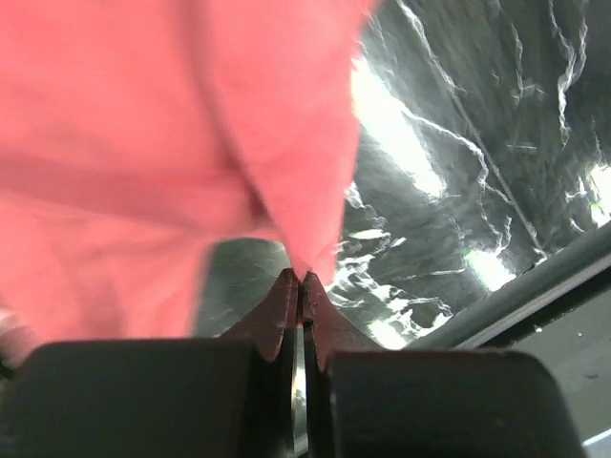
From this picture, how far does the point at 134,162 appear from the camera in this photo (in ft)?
0.53

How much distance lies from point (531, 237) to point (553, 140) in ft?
0.17

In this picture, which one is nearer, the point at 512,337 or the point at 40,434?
the point at 40,434

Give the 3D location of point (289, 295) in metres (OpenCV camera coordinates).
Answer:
(-0.005, 0.019, 0.112)

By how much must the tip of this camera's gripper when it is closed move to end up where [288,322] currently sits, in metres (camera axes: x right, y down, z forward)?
(-0.003, 0.003, -0.058)

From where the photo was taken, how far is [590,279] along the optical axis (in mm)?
217

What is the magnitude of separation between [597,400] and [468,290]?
14.1 centimetres

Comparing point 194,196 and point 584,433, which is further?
point 584,433

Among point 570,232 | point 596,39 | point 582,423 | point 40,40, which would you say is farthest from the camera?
point 582,423

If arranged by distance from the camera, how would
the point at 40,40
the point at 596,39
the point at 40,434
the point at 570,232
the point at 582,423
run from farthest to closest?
the point at 582,423
the point at 570,232
the point at 596,39
the point at 40,40
the point at 40,434

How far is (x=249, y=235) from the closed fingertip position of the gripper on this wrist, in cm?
4.7

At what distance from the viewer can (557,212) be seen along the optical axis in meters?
0.19

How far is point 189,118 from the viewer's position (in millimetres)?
156

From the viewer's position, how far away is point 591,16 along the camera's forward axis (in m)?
0.16

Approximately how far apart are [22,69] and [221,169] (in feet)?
0.27

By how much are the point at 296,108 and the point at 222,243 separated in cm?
7.7

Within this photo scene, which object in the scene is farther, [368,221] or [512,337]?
[512,337]

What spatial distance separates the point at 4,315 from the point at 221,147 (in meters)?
0.14

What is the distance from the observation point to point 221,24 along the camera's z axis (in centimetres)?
14.0

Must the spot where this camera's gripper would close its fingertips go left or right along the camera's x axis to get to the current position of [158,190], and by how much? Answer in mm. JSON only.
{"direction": "left", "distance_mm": 64}

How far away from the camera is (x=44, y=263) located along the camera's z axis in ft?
0.57

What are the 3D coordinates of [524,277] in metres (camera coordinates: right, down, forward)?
(0.125, 0.026, 0.211)

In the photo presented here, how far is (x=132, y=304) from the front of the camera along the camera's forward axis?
0.19 m

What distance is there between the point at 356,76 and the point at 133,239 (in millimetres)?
125

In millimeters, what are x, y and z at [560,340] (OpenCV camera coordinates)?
(159, 67, 231)

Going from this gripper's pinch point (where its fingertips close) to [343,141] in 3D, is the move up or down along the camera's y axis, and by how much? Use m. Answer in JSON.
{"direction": "up", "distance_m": 0.060}

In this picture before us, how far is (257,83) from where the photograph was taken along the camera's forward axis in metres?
0.15
